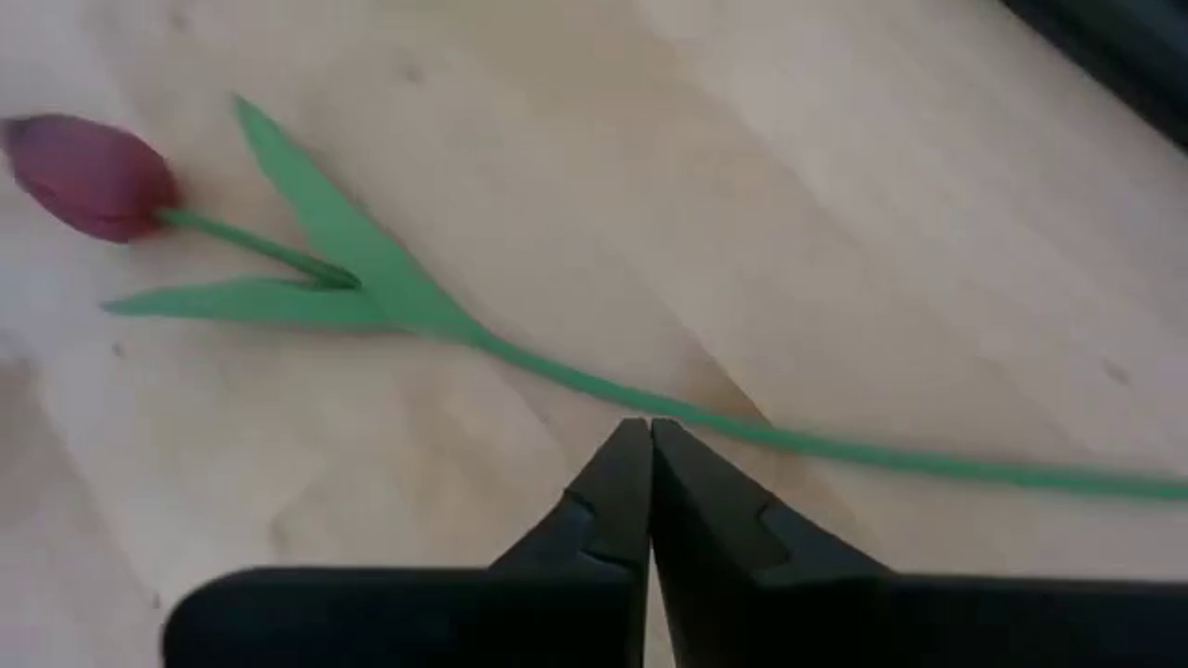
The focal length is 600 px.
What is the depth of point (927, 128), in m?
0.148
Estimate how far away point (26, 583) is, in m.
0.205
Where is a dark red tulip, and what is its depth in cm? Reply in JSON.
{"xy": [90, 175], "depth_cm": 17.7}
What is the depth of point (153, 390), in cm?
19.9
